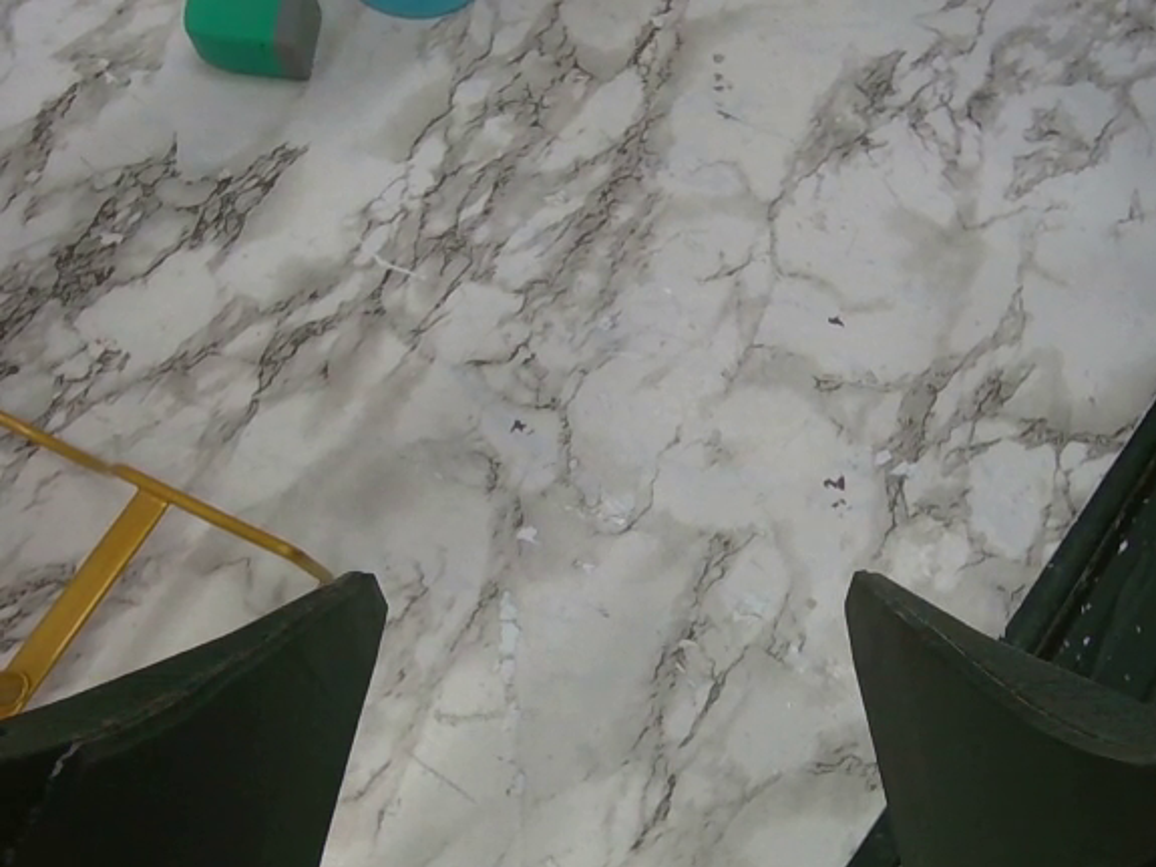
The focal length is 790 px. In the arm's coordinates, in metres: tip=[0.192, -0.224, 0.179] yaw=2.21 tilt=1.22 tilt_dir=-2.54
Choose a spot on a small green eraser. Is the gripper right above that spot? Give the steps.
Small green eraser: pixel (266, 39)
Going straight down, the gripper lands at: (590, 684)
Error right in the image: about -0.154 m
Error up in the image: about 0.278 m
Image right, in the arm's axes = (cos(yaw), sin(yaw)) = (cos(2.21), sin(2.21)) = (-0.597, 0.803)
Image up, in the arm's axes = (-sin(yaw), cos(yaw)) = (-0.803, -0.597)
Move = error right * image right + error up * image up = -0.154 * (-0.597, 0.803) + 0.278 * (-0.803, -0.597) = (-0.131, -0.290) m
New position = tip + move = (0.192, -0.224) + (-0.131, -0.290) = (0.061, -0.514) m
Length of the move = sqrt((-0.131)^2 + (-0.290)^2) = 0.318 m
Lined up (within 0.02 m)? 0.318 >= 0.02, so no
